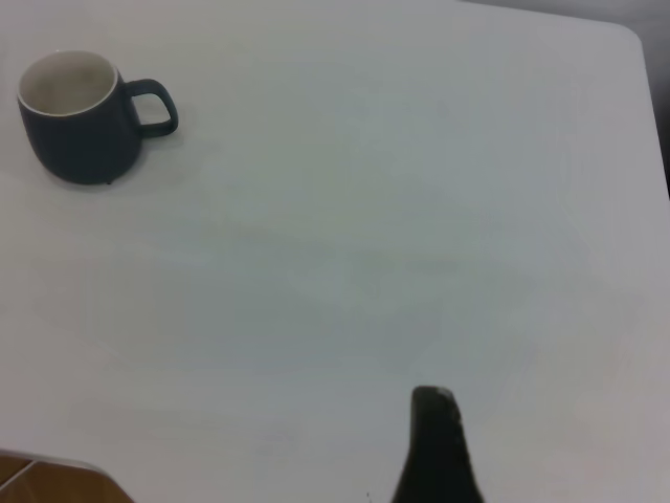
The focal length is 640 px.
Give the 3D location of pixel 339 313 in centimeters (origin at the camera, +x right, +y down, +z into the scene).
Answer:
(0.8, 4.6, 50.8)

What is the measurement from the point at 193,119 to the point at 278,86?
3.65 inches

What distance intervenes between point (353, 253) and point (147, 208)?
0.18 m

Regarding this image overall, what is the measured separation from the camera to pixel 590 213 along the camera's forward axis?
569mm

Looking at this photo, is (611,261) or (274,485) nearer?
(274,485)

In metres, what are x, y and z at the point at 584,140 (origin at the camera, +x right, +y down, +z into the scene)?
(0.244, -0.111, 0.613)

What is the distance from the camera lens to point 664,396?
48.2 cm

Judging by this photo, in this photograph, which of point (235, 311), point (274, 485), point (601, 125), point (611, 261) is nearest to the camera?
point (274, 485)

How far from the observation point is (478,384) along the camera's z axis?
482mm

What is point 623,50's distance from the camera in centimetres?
68.1

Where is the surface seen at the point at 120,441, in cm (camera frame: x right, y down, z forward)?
(-14.6, 13.0, 45.0)

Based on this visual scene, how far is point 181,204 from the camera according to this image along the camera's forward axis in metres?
0.56

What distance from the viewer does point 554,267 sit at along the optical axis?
53.8 cm

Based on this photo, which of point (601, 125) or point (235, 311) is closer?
point (235, 311)

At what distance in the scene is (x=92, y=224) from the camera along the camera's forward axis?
1.783ft

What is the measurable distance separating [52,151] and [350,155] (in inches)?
10.04

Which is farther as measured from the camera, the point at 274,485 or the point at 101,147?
the point at 101,147

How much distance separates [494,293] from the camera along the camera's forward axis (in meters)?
0.52

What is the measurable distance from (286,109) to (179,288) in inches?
8.44

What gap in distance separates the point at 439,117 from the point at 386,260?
0.568 feet

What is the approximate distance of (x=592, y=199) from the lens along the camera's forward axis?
57.7 centimetres

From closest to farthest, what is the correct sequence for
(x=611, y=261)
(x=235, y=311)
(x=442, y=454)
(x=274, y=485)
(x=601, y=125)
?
1. (x=442, y=454)
2. (x=274, y=485)
3. (x=235, y=311)
4. (x=611, y=261)
5. (x=601, y=125)

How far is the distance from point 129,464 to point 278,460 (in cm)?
10.3
